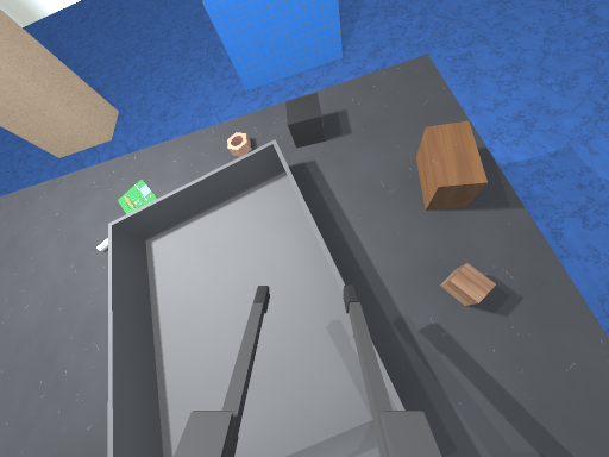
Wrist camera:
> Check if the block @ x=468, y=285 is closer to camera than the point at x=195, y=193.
Yep
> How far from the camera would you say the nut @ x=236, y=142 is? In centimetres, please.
The nut @ x=236, y=142 sits about 37.2 centimetres away.
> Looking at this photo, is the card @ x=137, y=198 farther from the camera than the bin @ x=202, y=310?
Yep
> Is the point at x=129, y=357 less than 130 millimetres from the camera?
Nope
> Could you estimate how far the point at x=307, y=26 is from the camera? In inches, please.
It's about 50.0 inches away.
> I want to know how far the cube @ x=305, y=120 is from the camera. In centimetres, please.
Close to 30.3 centimetres.
